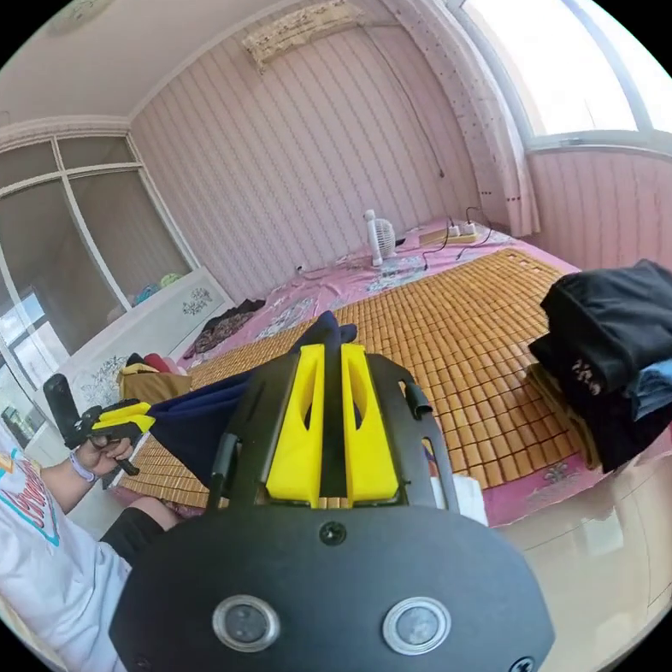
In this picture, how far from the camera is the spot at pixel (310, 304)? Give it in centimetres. 137.4 centimetres
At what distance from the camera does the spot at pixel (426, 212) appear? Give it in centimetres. 187.0 centimetres
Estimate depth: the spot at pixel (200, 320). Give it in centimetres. 199.0 centimetres
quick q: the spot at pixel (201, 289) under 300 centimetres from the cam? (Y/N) Y
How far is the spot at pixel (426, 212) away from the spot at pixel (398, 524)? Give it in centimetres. 228.2 centimetres
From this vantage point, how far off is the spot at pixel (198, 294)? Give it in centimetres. 208.1 centimetres
